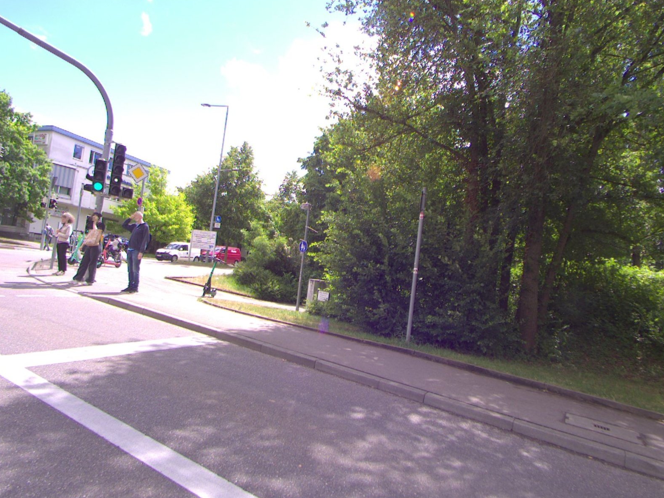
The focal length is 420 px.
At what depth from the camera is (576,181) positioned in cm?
760

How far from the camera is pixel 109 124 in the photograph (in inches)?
439

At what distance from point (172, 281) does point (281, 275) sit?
6.65m

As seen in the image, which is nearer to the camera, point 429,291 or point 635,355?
point 429,291

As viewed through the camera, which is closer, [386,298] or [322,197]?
[386,298]

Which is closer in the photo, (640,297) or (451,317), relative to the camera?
(451,317)

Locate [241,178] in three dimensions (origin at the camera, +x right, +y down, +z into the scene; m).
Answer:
(-6.16, -4.61, 28.43)

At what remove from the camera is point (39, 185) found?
110 ft

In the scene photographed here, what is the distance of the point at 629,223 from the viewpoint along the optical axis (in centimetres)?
1070

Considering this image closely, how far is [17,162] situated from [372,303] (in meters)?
35.0

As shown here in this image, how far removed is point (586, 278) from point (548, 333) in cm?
384

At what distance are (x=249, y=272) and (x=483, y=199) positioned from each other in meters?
13.3

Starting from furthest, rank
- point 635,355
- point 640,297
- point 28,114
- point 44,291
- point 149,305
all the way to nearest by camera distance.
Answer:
point 28,114 → point 640,297 → point 635,355 → point 44,291 → point 149,305

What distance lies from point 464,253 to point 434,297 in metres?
1.19

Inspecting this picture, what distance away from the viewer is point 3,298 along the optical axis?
24.8ft

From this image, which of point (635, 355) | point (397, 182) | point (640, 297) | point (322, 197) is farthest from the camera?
point (322, 197)

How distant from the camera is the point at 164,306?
8632 mm

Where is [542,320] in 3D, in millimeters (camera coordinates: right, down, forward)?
(4902, 1600, 9668)

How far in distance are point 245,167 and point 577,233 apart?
22631 millimetres

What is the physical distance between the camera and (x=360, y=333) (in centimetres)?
909

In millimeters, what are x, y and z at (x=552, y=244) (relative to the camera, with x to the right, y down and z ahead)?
(5367, -103, 10134)

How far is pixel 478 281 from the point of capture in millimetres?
8178

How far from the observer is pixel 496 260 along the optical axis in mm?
8205
